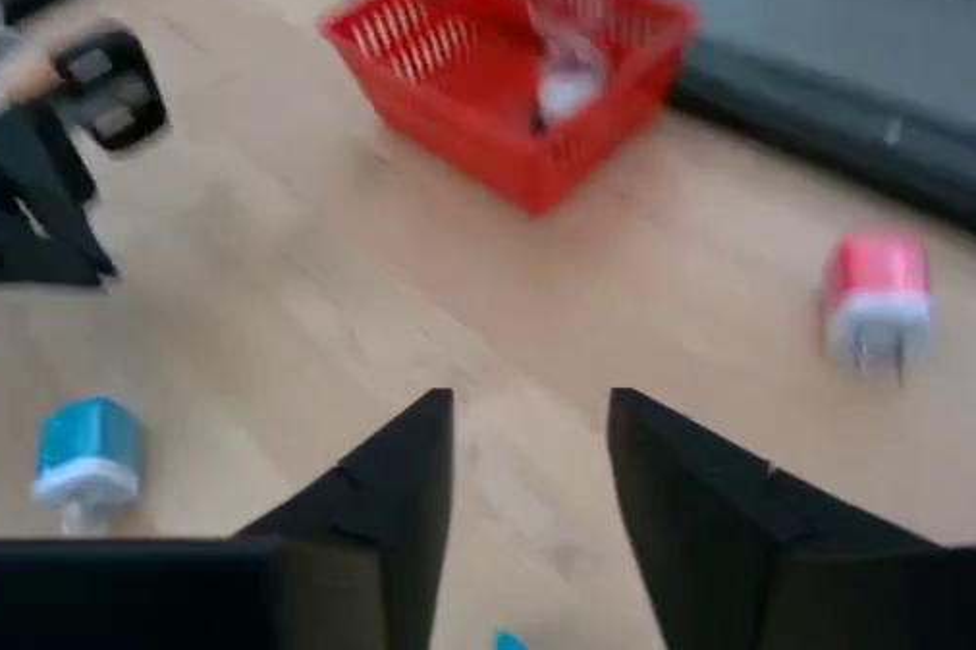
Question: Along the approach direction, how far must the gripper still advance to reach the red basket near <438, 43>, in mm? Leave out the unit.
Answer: 293

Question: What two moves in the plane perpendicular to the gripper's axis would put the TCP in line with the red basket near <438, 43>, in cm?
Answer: 2.9 left / 7.1 up

